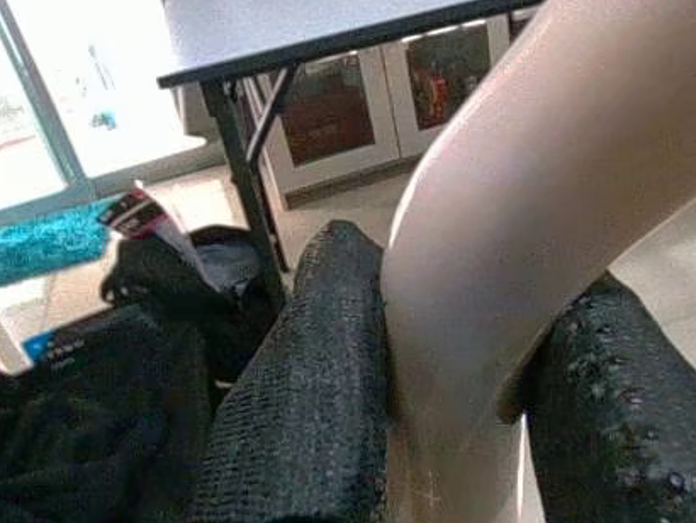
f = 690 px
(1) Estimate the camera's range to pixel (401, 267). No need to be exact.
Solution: 3 in.
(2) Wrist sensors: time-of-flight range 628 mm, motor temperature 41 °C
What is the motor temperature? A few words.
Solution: 41 °C
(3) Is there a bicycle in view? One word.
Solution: No
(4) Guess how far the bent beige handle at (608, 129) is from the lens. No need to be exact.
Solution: 2 in.
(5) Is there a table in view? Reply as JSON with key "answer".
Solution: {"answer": "yes"}
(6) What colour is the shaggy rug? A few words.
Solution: Teal blue
